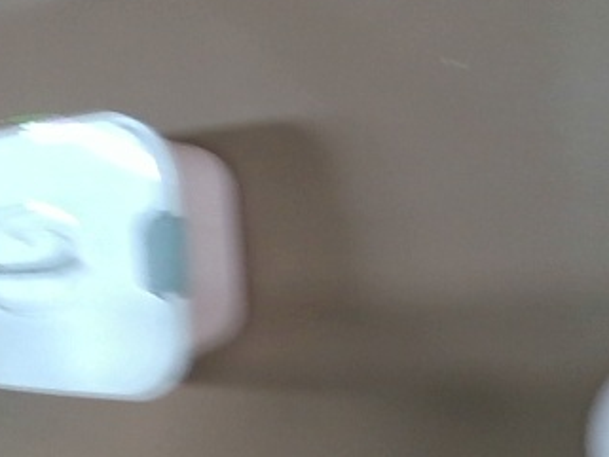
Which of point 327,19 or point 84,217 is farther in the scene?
point 327,19

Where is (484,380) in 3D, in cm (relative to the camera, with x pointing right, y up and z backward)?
(14.7, -12.5, -62.8)

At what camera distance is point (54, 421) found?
863 millimetres

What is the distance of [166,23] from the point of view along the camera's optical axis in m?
0.749

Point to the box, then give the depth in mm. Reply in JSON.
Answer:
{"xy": [67, 256], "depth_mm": 625}

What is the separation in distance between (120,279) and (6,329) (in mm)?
154

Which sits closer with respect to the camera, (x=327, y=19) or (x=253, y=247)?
(x=327, y=19)

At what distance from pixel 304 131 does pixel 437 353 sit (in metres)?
0.231

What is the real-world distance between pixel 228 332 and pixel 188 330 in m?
0.116

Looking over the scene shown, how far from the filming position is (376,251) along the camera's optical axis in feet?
2.177

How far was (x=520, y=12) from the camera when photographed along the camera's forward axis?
1.956 feet

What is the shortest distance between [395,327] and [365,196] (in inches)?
4.66

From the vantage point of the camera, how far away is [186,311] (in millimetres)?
582

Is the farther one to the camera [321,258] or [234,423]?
[234,423]

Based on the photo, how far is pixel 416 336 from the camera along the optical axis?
0.653m

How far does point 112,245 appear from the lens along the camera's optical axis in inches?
23.56

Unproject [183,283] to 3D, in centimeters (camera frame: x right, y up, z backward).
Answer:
(-9.7, -4.3, -57.6)

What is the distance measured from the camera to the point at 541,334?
605mm
